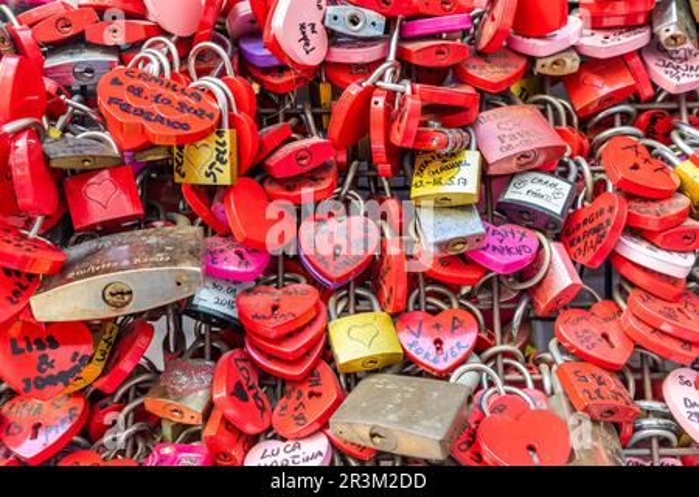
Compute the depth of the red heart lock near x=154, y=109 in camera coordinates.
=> About 56.7 centimeters
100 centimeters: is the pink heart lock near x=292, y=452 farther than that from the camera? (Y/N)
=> N
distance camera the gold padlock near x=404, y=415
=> About 53.6 centimeters
